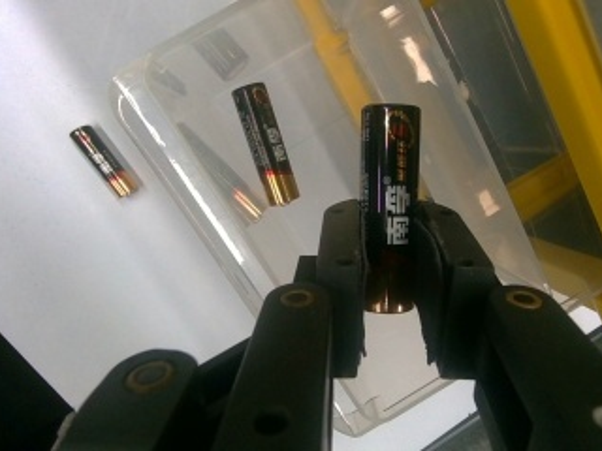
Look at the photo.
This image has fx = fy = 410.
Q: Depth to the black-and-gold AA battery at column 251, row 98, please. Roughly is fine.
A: 0.16 metres.
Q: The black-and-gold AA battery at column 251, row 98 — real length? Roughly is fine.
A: 0.05 metres.
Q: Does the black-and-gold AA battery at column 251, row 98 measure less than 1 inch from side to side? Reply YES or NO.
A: YES.
